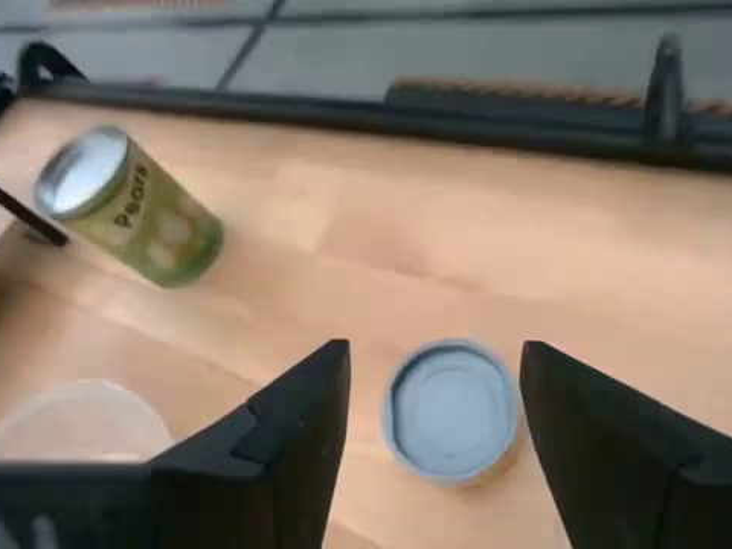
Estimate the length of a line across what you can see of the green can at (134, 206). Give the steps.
Actual size ≈ 6.2 cm
Endpoints: (99, 245), (167, 172)
Size in pixels = √((167 − 99)² + (245 − 172)²) = 100 px
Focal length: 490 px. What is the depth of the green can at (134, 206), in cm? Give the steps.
Distance = focal length × actual size / size in pixels = 490 × 6.2 / 100 = 30.4 cm
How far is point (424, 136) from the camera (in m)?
0.352
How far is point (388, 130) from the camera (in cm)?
36.3
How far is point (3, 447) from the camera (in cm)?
28.8
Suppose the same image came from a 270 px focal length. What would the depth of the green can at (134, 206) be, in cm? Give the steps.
Distance = focal length × actual size / size in pixels = 270 × 6.2 / 100 = 16.7 cm
